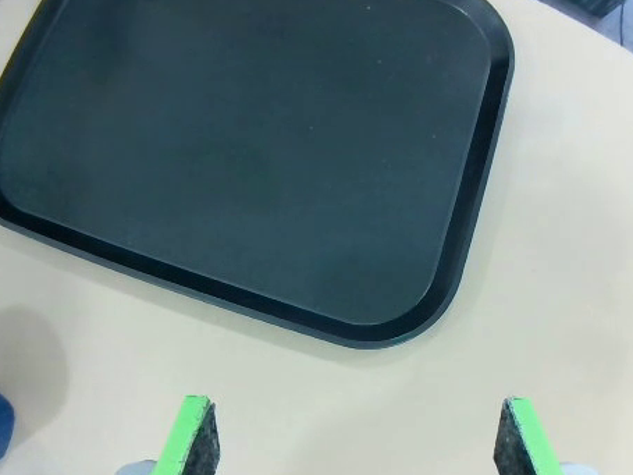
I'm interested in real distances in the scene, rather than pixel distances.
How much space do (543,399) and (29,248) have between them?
1.199 ft

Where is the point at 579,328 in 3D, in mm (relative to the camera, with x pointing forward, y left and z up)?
(314, -184, -63)

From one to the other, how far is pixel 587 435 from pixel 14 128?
468mm

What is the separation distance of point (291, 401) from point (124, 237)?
14.7 cm

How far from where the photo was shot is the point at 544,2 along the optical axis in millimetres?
1348

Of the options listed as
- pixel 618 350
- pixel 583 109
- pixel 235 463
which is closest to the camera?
pixel 235 463

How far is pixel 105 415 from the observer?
11.52 inches

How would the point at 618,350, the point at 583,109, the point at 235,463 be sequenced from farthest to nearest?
the point at 583,109
the point at 618,350
the point at 235,463

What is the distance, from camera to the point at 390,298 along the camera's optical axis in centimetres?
30.7

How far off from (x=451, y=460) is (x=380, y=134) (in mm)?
220

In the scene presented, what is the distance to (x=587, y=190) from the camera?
0.328 m

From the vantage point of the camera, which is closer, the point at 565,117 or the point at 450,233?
the point at 450,233

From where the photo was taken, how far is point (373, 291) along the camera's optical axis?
307mm

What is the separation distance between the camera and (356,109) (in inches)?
12.67

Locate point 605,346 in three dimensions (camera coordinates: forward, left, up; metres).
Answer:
(0.314, -0.208, -0.077)

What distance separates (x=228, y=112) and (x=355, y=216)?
0.351ft

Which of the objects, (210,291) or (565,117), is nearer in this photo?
(210,291)

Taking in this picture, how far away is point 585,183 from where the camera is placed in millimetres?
328

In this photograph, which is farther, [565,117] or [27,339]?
[565,117]

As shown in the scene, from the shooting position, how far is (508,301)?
0.314 meters

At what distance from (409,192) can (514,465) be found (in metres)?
0.224

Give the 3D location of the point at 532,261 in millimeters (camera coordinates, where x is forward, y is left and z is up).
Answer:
(319, -146, -15)

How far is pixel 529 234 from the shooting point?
0.321 metres
